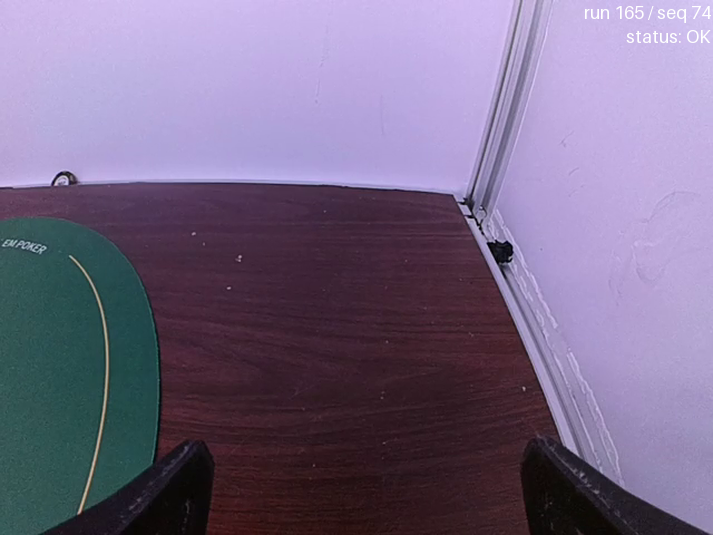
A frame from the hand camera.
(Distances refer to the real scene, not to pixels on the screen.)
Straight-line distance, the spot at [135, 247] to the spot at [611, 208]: 16in.
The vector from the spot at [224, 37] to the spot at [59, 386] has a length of 14in.
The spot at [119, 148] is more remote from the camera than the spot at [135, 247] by 3in.
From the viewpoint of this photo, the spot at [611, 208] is 10in away.
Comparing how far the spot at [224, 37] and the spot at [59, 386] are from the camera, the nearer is the spot at [59, 386].
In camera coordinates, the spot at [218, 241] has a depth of 12in.
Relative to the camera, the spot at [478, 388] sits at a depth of 9in.
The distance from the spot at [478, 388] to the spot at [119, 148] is 18in.
